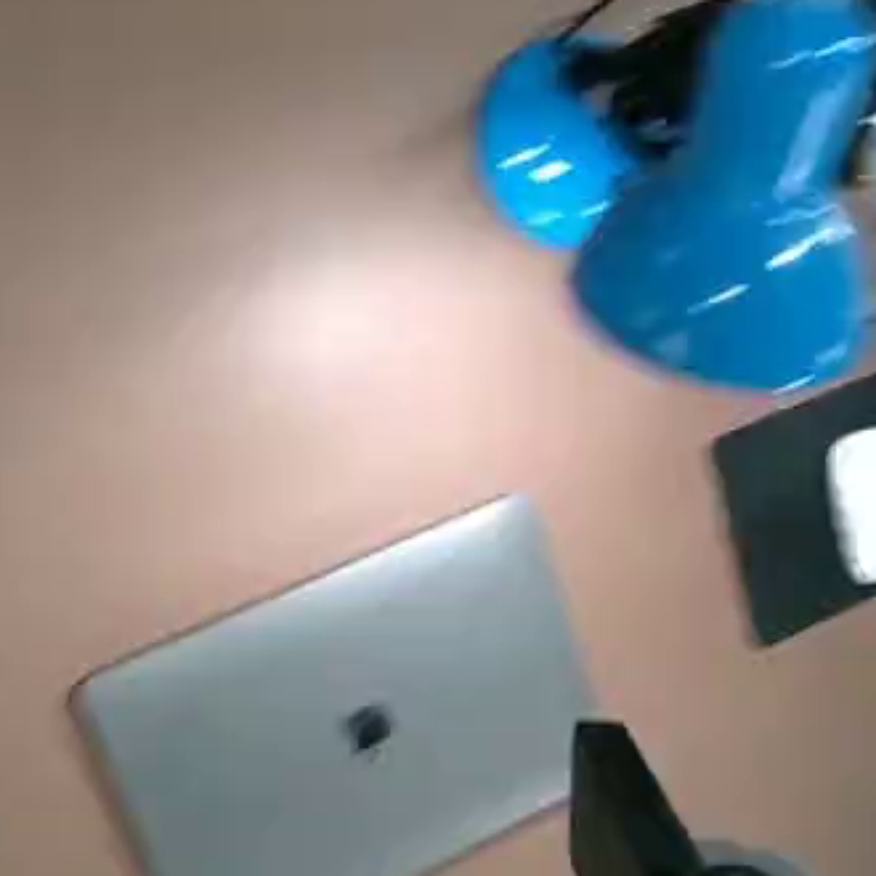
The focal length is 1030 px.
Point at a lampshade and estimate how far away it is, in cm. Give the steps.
Location: (726, 269)
Endpoints: (719, 384), (734, 10)
Span in pixels = √((734 − 719)² + (384 − 10)²) = 374 px
Real span ≈ 12.6 cm
Distance from the camera = focal length × real span ÷ span in pixels = 1030 × 12.6 ÷ 374 = 34.7 cm
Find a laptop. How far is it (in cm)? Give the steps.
Location: (322, 744)
Endpoints: (134, 835), (572, 645)
Span in pixels = √((572 − 134)² + (835 − 645)²) = 477 px
Real span ≈ 30.0 cm
Distance from the camera = focal length × real span ÷ span in pixels = 1030 × 30.0 ÷ 477 = 64.8 cm
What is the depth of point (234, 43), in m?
0.599
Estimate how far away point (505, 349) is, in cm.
66.2
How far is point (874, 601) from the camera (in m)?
0.762
